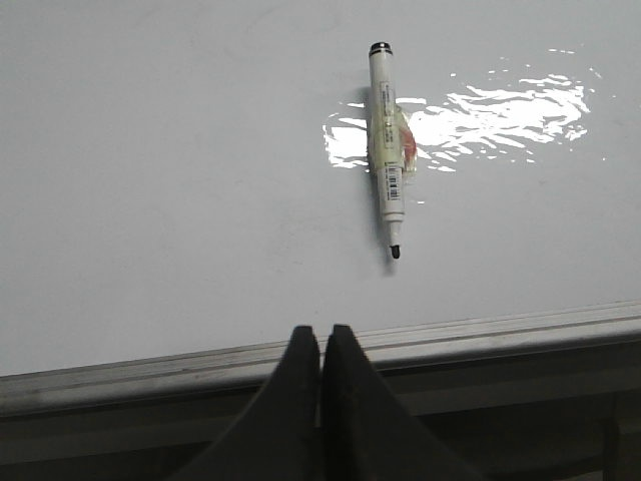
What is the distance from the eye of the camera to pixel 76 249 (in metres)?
0.303

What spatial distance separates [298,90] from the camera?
33.8cm

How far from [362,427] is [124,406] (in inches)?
9.49

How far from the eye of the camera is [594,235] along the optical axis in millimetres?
304

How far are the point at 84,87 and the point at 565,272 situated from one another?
1.092 ft

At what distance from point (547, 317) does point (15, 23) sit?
1.337 feet

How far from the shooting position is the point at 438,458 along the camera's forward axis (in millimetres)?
67

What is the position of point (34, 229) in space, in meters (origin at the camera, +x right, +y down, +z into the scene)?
(-0.177, 0.006, 0.307)

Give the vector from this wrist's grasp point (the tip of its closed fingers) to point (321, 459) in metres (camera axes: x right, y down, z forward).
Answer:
(0.000, 0.018, -0.011)

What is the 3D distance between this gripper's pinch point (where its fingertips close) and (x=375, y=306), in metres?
0.178

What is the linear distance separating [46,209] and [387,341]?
22.4 cm

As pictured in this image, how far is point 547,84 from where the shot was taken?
338mm

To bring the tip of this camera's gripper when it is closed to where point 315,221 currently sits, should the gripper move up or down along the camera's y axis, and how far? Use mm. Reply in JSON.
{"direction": "up", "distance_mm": 32}

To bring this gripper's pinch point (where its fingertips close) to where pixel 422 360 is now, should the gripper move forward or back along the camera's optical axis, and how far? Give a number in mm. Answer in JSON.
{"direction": "forward", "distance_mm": 159}

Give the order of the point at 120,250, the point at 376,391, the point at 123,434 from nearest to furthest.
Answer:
1. the point at 376,391
2. the point at 123,434
3. the point at 120,250

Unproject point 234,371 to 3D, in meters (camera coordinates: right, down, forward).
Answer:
(-0.048, 0.083, 0.274)

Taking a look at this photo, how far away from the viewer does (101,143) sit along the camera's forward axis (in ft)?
1.070

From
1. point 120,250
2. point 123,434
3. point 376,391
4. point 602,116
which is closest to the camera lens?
point 376,391

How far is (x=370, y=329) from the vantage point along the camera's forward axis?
28.7 centimetres

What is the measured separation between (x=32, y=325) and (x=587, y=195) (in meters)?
0.343

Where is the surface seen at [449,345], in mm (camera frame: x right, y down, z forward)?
(72, 70, 277)

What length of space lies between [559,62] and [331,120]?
16.3 centimetres

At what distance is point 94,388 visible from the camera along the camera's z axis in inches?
10.61

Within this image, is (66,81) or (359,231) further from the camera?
(66,81)

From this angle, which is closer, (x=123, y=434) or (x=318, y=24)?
(x=123, y=434)

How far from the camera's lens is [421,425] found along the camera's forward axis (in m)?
0.076

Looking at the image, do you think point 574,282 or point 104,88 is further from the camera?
point 104,88
